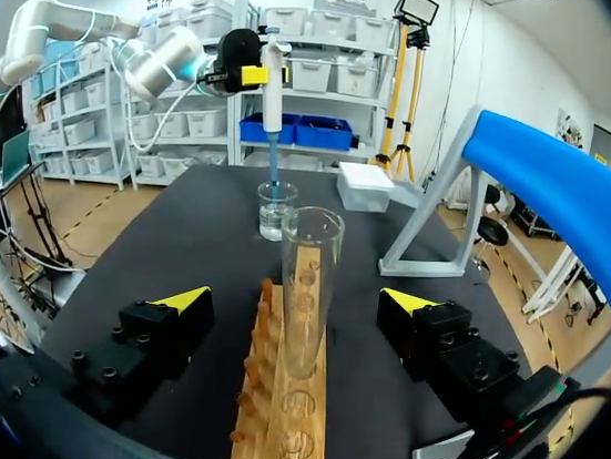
Query: How much distance separates the camera from the spot at (274, 21)?
Result: 114.6 centimetres
Query: Could you figure out which of the spot at (378, 276) and the spot at (256, 157) is farther away?
Result: the spot at (256, 157)
Query: Depth reading at the spot at (322, 73)?
Result: 132.8 centimetres
Query: Quick one: the spot at (200, 223) or the spot at (377, 83), which is farther out from the camera?
Result: the spot at (377, 83)
Query: What's the distance from my viewpoint to the spot at (262, 185)?
Result: 37.8 centimetres
